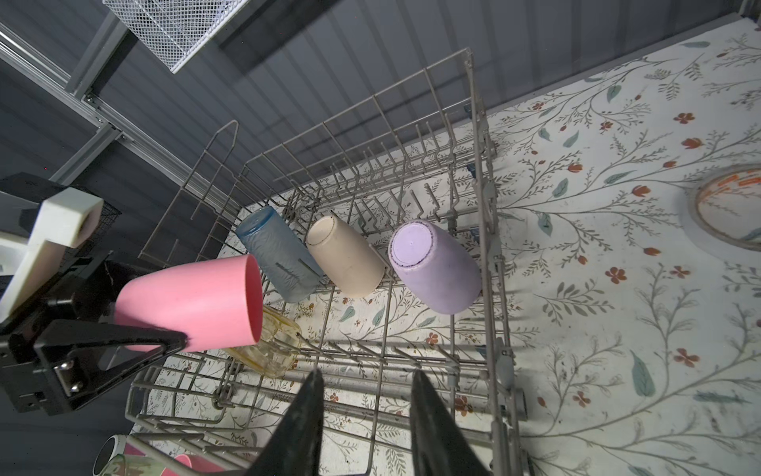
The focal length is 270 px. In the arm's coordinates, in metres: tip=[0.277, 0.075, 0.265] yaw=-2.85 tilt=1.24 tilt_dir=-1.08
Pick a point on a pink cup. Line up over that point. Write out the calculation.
Pink cup: pixel (193, 302)
Where the gripper would land: (497, 444)
Error right in the picture ≈ -0.169 m
Error up in the picture ≈ 0.081 m
Picture right, in the arm's axes = (cos(yaw), sin(yaw)) = (cos(-2.85), sin(-2.85)) = (-0.958, -0.287)
Picture up, in the arm's axes = (-sin(yaw), cos(yaw)) = (0.287, -0.958)
Move = error right * picture right + error up * picture up = -0.169 * (-0.958, -0.287) + 0.081 * (0.287, -0.958) = (0.185, -0.029) m
New position = tip + move = (0.277, 0.075) + (0.185, -0.029) = (0.462, 0.046) m
Distance to move = sqrt(0.185^2 + (-0.029)^2) = 0.187 m
Lined up before moving (within 0.02 m)? 0.187 >= 0.02, so no
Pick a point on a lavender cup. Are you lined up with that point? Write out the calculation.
Lavender cup: pixel (436, 268)
Where the gripper would land: (497, 444)
Error right in the picture ≈ 0.006 m (measured in the arm's xy plane; from this camera angle, the point appears left of the landing spot)
Error up in the picture ≈ 0.114 m
Picture right, in the arm's axes = (cos(yaw), sin(yaw)) = (cos(-2.85), sin(-2.85)) = (-0.958, -0.287)
Picture up, in the arm's axes = (-sin(yaw), cos(yaw)) = (0.287, -0.958)
Move = error right * picture right + error up * picture up = 0.006 * (-0.958, -0.287) + 0.114 * (0.287, -0.958) = (0.027, -0.111) m
New position = tip + move = (0.277, 0.075) + (0.027, -0.111) = (0.304, -0.036) m
Distance to move = sqrt(0.027^2 + (-0.111)^2) = 0.114 m
Lined up (within 0.02 m)? 0.114 >= 0.02, so no
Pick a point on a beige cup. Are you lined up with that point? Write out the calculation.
Beige cup: pixel (346, 255)
Where the gripper would land: (497, 444)
Error right in the picture ≈ -0.108 m
Error up in the picture ≈ 0.182 m
Picture right, in the arm's axes = (cos(yaw), sin(yaw)) = (cos(-2.85), sin(-2.85)) = (-0.958, -0.287)
Picture up, in the arm's axes = (-sin(yaw), cos(yaw)) = (0.287, -0.958)
Move = error right * picture right + error up * picture up = -0.108 * (-0.958, -0.287) + 0.182 * (0.287, -0.958) = (0.156, -0.143) m
New position = tip + move = (0.277, 0.075) + (0.156, -0.143) = (0.433, -0.068) m
Distance to move = sqrt(0.156^2 + (-0.143)^2) = 0.212 m
Lined up (within 0.02 m)? 0.212 >= 0.02, so no
